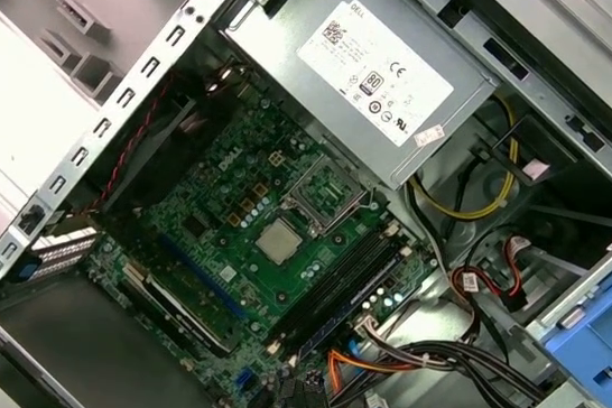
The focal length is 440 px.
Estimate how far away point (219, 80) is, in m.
0.34
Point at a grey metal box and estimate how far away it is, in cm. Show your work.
Location: (275, 39)
Opposite edges: (309, 111), (412, 2)
Span in pixels = sqrt((412 - 309)^2 + (111 - 2)^2) = 150 px
True span ≈ 7.9 cm
Distance from the camera = focal length * true span / span in pixels = 440 * 7.9 / 150 = 23.2 cm
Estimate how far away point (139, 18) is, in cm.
40.7
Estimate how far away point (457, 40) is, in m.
0.23
